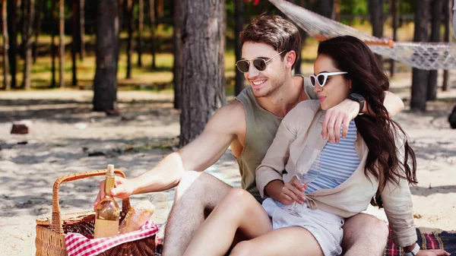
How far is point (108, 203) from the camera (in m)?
2.641
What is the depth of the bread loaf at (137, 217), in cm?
271.7
